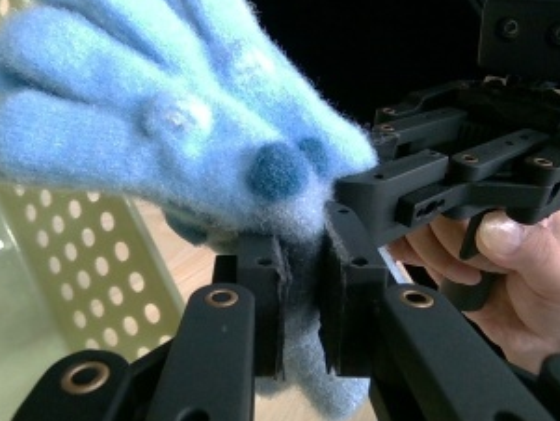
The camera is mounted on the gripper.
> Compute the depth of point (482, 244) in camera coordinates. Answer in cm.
15.4 cm
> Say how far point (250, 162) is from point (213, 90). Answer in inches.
0.8 in
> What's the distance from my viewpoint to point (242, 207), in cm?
8.7 cm
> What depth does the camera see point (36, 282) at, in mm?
203 mm
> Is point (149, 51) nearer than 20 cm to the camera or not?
yes
